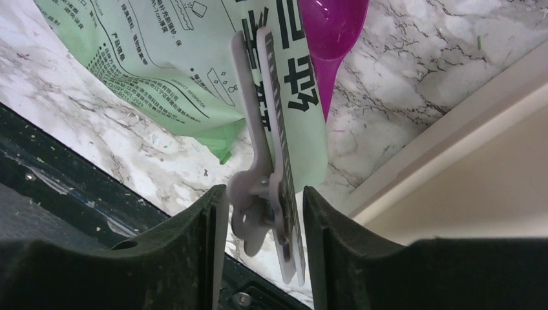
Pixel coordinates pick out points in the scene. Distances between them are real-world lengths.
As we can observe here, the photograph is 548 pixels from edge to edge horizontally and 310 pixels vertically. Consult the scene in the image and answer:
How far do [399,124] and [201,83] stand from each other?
18.7 centimetres

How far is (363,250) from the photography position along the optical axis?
0.07 metres

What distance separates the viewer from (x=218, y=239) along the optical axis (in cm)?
12.5

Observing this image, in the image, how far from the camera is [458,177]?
0.17 m

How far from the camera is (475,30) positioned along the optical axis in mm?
214

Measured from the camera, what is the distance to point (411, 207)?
188 mm

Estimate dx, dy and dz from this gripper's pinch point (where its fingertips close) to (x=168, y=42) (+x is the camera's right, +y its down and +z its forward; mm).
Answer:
(-52, -81, 1)

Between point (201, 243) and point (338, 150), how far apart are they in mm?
207

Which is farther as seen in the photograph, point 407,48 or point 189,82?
point 407,48

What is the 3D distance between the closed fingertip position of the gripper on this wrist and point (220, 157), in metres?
0.16

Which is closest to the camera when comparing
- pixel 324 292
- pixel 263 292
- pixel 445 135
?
pixel 324 292

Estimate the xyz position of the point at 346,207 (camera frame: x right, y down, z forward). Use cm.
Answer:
(6.9, 5.0, 27.4)

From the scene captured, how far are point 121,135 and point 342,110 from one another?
0.24m

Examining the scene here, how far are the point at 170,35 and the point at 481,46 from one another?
0.23m

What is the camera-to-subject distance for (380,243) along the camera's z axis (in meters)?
0.07

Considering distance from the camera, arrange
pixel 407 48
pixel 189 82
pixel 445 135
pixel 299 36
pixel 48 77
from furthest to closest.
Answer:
1. pixel 48 77
2. pixel 407 48
3. pixel 445 135
4. pixel 189 82
5. pixel 299 36

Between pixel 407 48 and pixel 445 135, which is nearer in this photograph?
pixel 445 135

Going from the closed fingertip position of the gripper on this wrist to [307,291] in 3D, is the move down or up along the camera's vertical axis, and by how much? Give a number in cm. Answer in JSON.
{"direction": "down", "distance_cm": 17.3}

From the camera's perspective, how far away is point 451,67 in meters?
0.23

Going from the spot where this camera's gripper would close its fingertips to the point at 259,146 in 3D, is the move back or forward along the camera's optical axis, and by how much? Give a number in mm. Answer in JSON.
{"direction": "back", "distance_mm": 25}

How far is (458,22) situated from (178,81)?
0.21m

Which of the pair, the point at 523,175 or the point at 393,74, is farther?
the point at 393,74

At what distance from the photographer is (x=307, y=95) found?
13.9 centimetres

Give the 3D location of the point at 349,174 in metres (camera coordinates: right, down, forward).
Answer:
(0.077, 0.018, 0.294)

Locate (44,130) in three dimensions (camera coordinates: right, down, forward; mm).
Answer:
(-274, -32, 329)

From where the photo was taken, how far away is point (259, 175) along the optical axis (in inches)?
4.94

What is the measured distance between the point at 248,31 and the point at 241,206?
0.07 meters
